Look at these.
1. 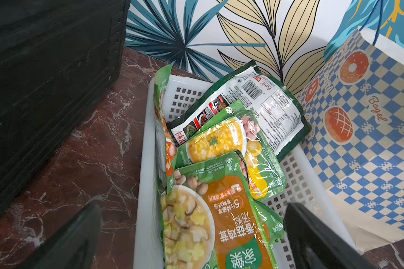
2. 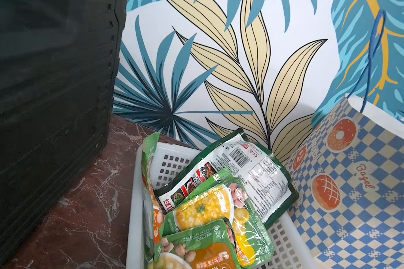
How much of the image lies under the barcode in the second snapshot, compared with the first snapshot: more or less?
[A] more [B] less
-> B
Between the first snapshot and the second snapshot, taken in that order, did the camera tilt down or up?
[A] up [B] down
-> A
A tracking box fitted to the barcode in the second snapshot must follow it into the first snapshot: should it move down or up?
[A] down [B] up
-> B
